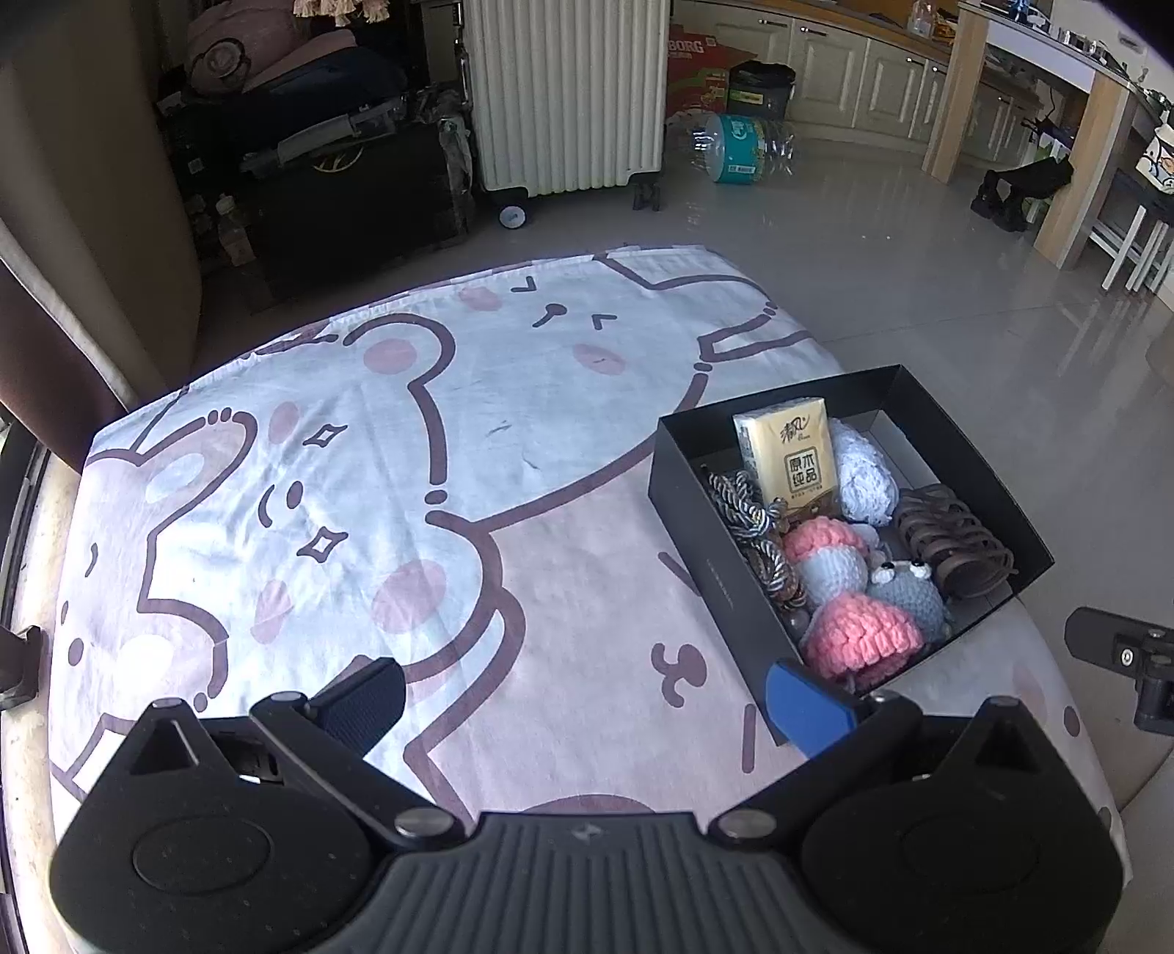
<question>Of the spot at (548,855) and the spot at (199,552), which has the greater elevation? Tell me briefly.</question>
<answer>It's the spot at (548,855).</answer>
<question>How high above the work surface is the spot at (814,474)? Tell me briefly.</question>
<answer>Its height is 0.042 m.</answer>
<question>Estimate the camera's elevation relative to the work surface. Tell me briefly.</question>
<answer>It's 0.278 m up.</answer>
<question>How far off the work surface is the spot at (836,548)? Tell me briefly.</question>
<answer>It's 0.052 m up.</answer>
